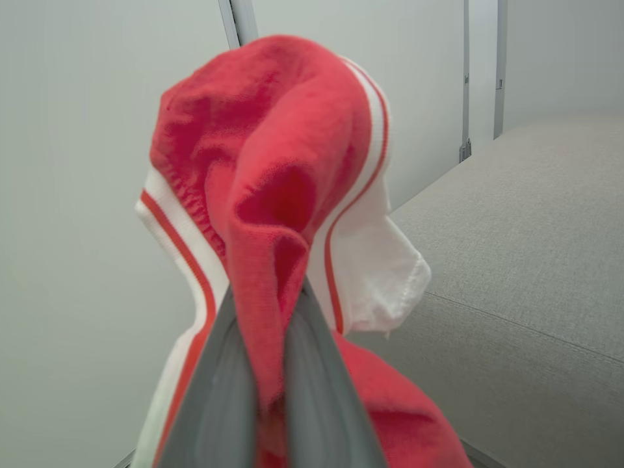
The distance from the camera to the point at [6, 58] is 344mm.
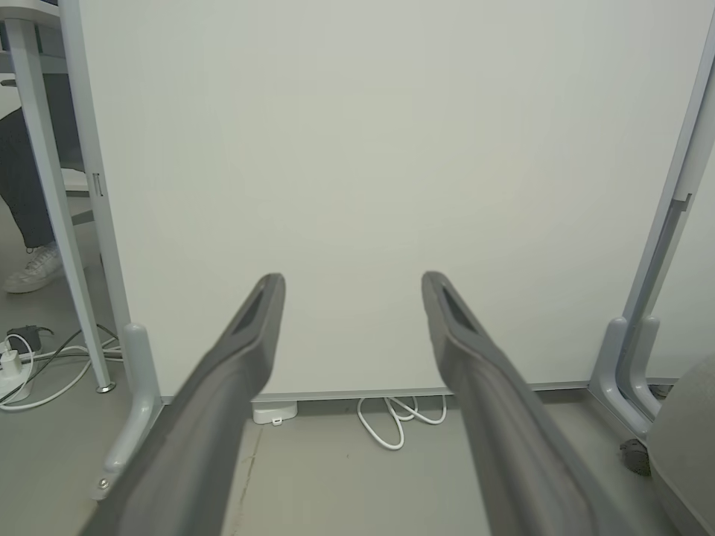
The distance from the camera to the point at [424, 428] is 781mm.
